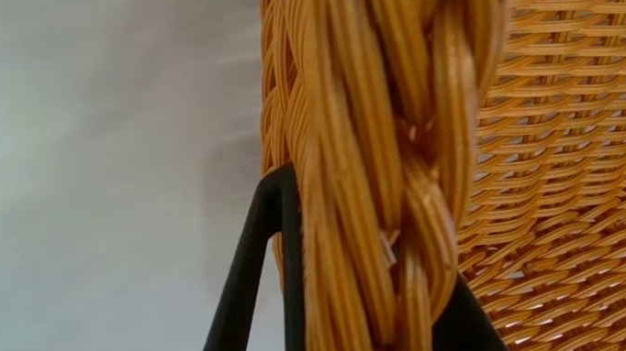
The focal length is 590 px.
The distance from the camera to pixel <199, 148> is 6.7 in.
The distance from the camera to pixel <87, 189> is 6.2 in.
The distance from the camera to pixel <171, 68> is 6.2 in.
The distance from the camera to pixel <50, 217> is 6.1 in.
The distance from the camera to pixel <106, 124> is 6.0 in.
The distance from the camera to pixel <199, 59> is 6.3 in.
